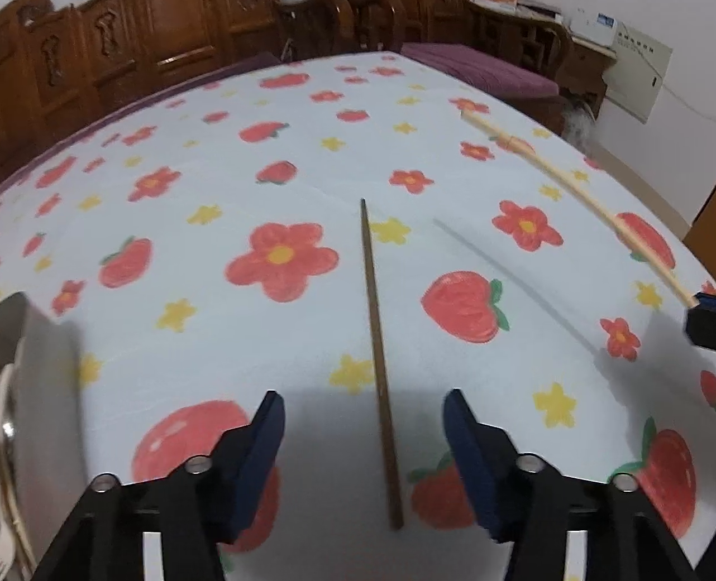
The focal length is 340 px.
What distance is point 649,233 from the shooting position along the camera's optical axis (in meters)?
0.245

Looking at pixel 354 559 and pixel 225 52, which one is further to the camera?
pixel 225 52

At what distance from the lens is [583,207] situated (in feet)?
0.845

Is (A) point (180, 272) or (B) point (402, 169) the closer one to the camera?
(A) point (180, 272)

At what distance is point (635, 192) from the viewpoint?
1.195 meters

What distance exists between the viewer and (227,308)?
190mm

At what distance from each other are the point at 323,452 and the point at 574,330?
0.161 m

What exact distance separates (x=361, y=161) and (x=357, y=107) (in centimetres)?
13.1

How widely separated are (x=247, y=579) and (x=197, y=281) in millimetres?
172

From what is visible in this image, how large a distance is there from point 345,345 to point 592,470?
14.9 centimetres

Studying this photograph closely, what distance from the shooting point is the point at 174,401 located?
0.154 m

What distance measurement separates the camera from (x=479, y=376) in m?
0.163

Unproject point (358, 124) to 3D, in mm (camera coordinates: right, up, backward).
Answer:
(0, 177, -334)

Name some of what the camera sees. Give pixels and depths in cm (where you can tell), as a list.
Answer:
- metal tray (53, 378)
- dark brown chopstick (380, 361): 16.8 cm

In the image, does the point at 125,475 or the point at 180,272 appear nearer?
the point at 125,475

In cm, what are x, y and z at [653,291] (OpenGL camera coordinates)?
(23.7, 0.4, -20.0)

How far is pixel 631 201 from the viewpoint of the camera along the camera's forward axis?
0.906ft

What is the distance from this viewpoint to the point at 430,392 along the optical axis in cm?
15.9
